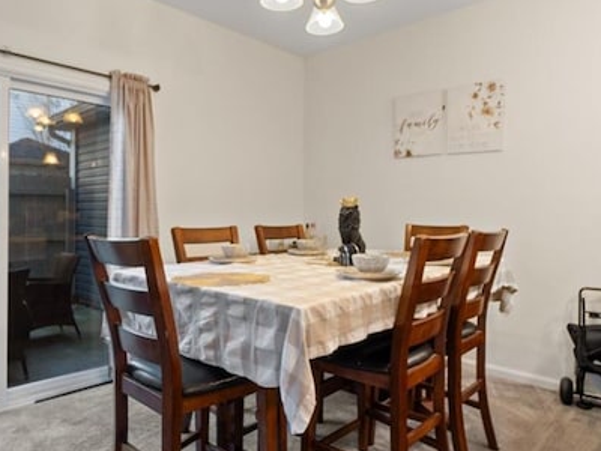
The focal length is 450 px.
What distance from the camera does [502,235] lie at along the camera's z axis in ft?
6.27

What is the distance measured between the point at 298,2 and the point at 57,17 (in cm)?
165

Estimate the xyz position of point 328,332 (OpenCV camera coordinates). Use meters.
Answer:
(0.08, 0.31, 1.30)

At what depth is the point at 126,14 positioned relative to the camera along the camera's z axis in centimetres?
302

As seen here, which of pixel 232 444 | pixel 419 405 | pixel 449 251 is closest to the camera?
pixel 449 251

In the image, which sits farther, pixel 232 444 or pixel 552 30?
pixel 552 30

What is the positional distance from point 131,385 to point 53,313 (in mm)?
1725

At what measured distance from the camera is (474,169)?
331cm

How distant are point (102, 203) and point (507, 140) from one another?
2.80 meters

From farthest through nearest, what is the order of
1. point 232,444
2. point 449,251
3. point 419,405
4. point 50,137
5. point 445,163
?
point 445,163 → point 50,137 → point 419,405 → point 232,444 → point 449,251

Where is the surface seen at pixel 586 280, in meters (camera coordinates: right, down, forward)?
(1.77, 0.34, 2.88)

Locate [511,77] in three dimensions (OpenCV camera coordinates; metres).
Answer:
(1.43, -1.01, 3.13)

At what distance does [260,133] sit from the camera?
400 centimetres

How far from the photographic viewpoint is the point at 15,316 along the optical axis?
2623 millimetres

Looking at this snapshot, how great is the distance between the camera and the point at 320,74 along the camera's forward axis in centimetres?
426

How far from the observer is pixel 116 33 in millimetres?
2974

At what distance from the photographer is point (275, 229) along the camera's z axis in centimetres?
289

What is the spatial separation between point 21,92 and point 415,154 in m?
2.77

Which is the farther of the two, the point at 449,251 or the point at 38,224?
the point at 38,224

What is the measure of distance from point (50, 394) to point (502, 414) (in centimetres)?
267

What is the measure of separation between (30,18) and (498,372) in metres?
3.78

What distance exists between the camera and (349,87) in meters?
4.03
